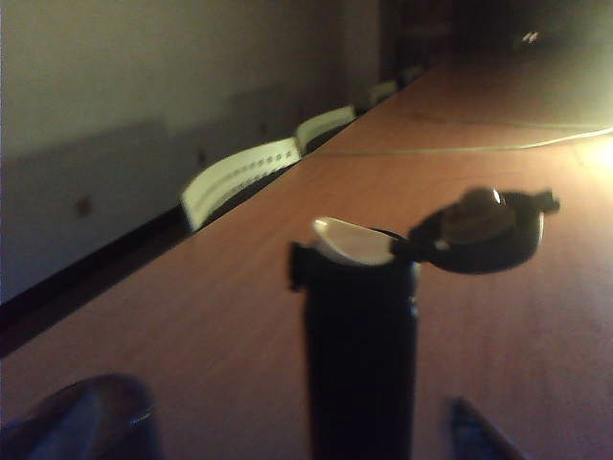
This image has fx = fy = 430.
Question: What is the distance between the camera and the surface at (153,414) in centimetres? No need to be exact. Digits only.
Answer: 40

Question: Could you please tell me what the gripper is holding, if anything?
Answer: Nothing, as far as can be seen

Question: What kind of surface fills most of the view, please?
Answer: A long reddish-brown wooden table

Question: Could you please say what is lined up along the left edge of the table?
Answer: There is a row of pale chairs with holes in their backs.

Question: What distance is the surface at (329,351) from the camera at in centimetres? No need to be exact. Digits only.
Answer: 23

